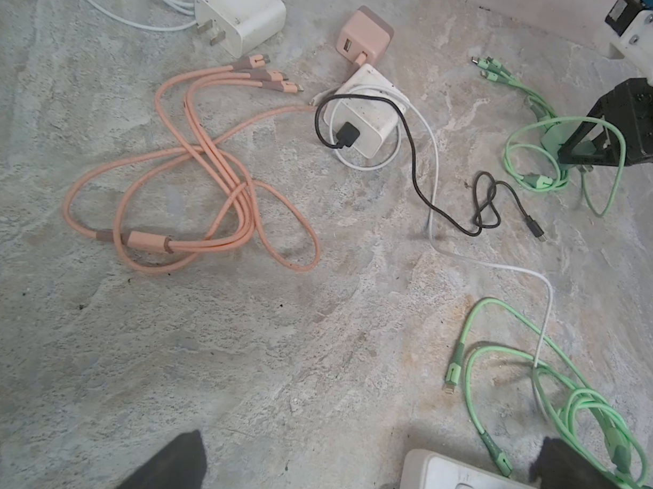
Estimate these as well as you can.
**Question:** Depth-wise, which is further back, the power strip @ 435,487 or point 613,375?
**Answer:** point 613,375

**Question:** Estimate the camera's range to point 507,105. (Unit: mm) Roughly is fine. Say it as you would aloud.
**Answer:** four hundred fourteen millimetres

**Question:** I want to know how far point 246,197 is from the camera. (Unit: mm) Roughly is fine. Say it as you would aloud.
**Answer:** two hundred fifty-seven millimetres

**Question:** How far back from the lens is point 115,198? (Unit: mm) Roughly is fine. Say it as you would aloud.
**Answer:** two hundred forty-seven millimetres

